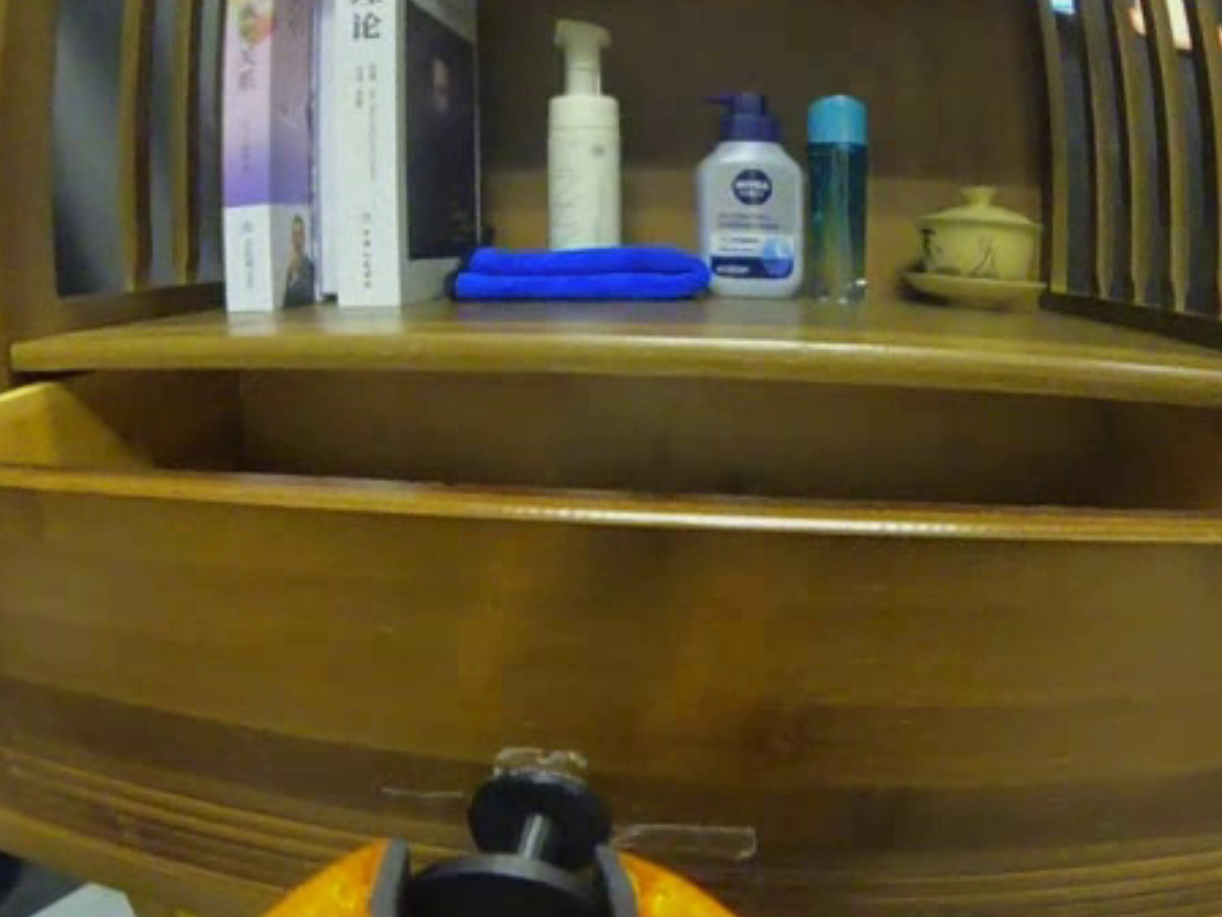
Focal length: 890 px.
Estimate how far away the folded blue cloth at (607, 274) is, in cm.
47.7
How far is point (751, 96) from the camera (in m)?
0.45
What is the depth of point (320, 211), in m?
0.48
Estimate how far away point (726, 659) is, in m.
0.15
